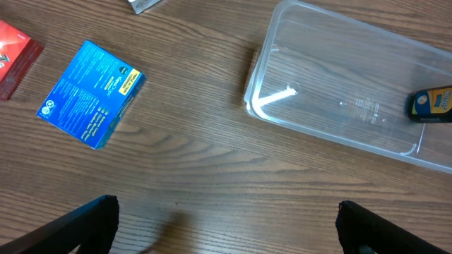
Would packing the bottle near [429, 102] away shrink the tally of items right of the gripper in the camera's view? Yes.
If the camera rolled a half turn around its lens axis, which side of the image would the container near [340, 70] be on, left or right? Left.
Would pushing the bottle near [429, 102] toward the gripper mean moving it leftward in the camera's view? Yes.
